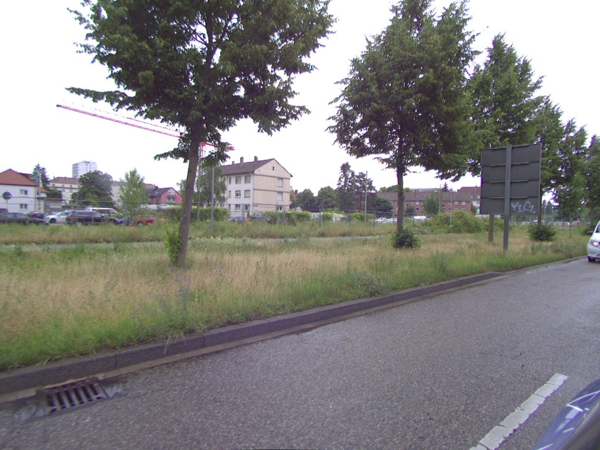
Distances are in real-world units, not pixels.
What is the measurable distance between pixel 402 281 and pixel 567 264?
393 inches

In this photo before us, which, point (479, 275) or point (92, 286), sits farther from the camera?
point (479, 275)

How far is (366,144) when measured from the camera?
50.5 ft

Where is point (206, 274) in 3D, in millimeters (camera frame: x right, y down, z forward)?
(-1912, 976, 7492)

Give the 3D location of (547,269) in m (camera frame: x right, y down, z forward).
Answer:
(8.08, 1.38, 12.72)

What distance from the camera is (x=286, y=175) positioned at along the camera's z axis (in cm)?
7785

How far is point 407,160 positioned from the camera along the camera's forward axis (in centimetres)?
1562

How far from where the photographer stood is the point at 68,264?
28.3 ft

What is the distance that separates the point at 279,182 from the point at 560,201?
49.4 metres

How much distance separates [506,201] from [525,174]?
1.38 meters

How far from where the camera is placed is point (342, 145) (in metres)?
14.7

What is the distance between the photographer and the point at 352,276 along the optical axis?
7.52m

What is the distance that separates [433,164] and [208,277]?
1303 centimetres

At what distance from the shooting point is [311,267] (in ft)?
28.5

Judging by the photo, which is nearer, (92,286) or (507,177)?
(92,286)

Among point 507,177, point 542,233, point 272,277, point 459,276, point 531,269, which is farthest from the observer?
point 542,233

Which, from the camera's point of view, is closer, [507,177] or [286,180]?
[507,177]

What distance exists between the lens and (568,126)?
28.1 m

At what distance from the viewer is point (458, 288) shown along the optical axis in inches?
345

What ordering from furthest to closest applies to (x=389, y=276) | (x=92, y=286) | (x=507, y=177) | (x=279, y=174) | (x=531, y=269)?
(x=279, y=174), (x=507, y=177), (x=531, y=269), (x=389, y=276), (x=92, y=286)

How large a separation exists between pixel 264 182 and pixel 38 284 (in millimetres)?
67855

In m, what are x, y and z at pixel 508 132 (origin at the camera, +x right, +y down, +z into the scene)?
(12.20, -5.23, 22.54)

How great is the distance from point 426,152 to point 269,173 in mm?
59125
